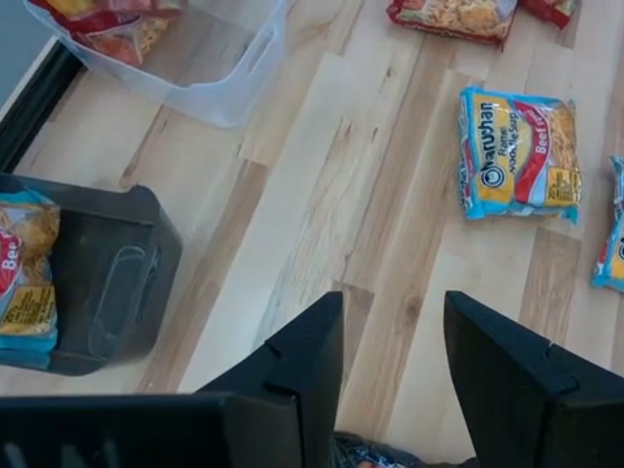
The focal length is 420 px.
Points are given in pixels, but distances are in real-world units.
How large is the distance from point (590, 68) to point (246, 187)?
411 mm

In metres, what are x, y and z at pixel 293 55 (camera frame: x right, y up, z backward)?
(-0.019, 0.195, -0.464)

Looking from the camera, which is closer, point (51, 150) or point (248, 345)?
point (248, 345)

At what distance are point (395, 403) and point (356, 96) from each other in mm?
306

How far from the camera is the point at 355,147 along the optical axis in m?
0.427

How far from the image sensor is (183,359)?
1.208 ft

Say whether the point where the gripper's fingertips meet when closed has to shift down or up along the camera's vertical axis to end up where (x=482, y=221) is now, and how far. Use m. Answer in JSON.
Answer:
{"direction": "up", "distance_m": 0.032}

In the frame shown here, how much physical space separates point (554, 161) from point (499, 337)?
355mm

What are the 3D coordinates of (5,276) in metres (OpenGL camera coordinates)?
(-0.225, -0.031, -0.332)

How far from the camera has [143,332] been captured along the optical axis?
34.0 cm

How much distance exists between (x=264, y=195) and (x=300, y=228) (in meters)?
0.048

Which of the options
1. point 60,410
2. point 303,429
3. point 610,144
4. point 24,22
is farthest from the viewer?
point 24,22

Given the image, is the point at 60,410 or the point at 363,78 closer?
the point at 60,410

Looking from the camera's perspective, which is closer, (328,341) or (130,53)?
(328,341)

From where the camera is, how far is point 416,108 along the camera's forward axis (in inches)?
17.31

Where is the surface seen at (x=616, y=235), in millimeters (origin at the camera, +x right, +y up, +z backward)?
(283, -2, -362)

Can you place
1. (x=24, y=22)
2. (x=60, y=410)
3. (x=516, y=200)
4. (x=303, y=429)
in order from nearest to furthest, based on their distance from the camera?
(x=60, y=410)
(x=303, y=429)
(x=516, y=200)
(x=24, y=22)

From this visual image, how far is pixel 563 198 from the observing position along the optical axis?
1.175 ft

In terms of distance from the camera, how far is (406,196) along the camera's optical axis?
0.409 m

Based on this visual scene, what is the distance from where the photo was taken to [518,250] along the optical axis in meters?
0.389

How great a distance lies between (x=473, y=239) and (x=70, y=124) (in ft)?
1.354

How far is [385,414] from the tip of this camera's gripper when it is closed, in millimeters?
278

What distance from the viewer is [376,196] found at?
41.0cm

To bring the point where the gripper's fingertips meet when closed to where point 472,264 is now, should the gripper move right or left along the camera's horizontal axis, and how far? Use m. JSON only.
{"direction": "right", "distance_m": 0.131}

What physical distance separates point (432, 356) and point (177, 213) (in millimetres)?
268

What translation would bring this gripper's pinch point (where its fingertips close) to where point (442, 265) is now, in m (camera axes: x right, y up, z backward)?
(0.102, -0.010, -0.279)

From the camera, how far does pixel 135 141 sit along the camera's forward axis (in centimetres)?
43.4
